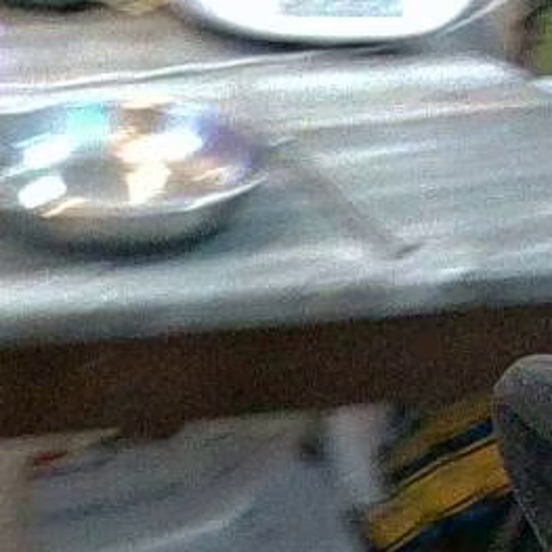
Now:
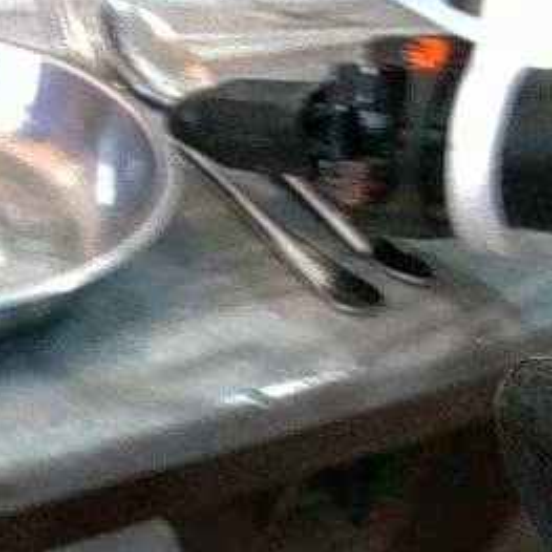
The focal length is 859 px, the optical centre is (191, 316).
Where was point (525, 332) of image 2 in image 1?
[512, 262]
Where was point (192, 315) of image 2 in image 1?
[283, 246]
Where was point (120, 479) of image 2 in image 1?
[226, 324]
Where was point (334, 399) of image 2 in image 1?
[368, 294]
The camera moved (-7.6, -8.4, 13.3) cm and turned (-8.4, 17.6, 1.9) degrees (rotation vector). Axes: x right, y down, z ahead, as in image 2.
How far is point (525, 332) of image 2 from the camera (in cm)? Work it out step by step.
In image 1: (512, 262)
Lens distortion: small
Corrected for the turn = (512, 262) rotated by (8.4, -17.6, -1.9) degrees = (234, 134)
Shift in x = 234 - 525 = -291 px
Pixels from centre = 234 - 191 = 43 px
Depth = (focal length * move right - pixels from centre * move ahead) / shift = (859 * (-7.6) - 43 * 13.3) / (-291) = (-6528.4 - 571.9) / (-291) = -7100.3 / (-291) = 24.4 cm
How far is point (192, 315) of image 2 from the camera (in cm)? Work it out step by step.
In image 1: (283, 246)
Lens distortion: small
Corrected for the turn = (283, 246) rotated by (8.4, -17.6, -1.9) degrees = (10, 115)
Shift in y = 115 - 315 = -200 px
Pixels from centre = 115 - 316 = -201 px
Depth = (focal length * move down - pixels from centre * move ahead) / shift = (859 * (-8.4) - (-201) * 13.3) / (-200) = (-7215.6 - (-2673.3)) / (-200) = -4542.3 / (-200) = 22.7 cm
